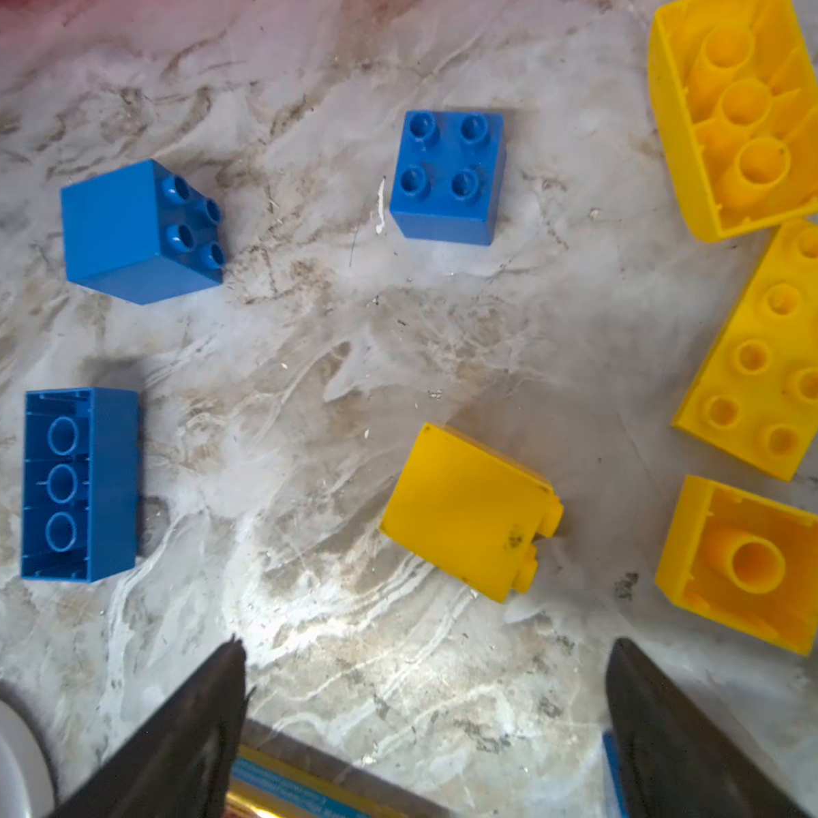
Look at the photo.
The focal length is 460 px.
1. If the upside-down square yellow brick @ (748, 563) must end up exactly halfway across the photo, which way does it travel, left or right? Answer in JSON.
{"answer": "left"}
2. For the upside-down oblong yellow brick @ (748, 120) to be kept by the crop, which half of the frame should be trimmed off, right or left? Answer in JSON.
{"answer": "left"}
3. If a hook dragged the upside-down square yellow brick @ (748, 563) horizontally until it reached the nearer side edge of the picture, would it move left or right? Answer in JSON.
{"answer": "right"}
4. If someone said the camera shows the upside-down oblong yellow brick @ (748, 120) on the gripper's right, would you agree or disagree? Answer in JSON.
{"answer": "agree"}
